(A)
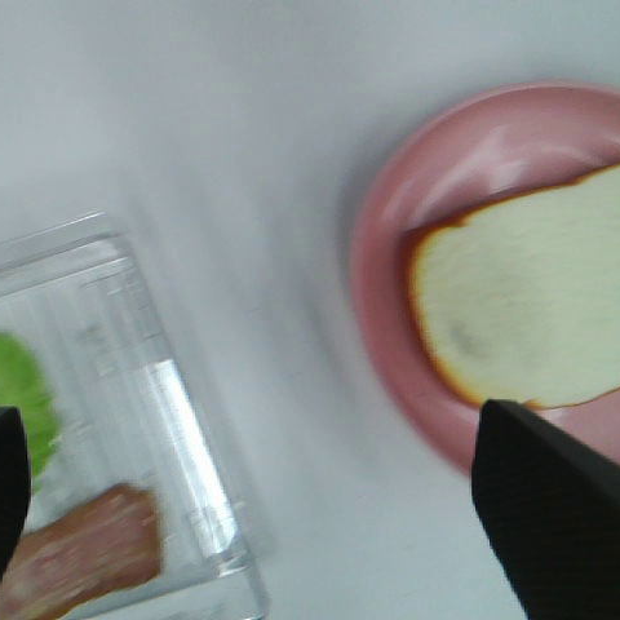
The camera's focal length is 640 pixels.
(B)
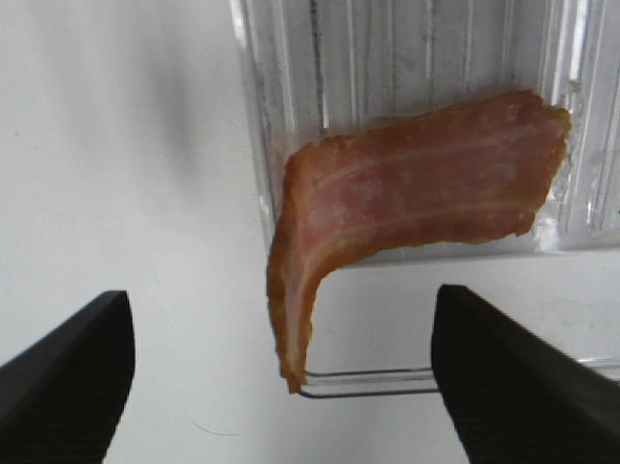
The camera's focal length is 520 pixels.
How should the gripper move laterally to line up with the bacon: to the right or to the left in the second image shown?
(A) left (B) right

B

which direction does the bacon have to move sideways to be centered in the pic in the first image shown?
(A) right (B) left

A

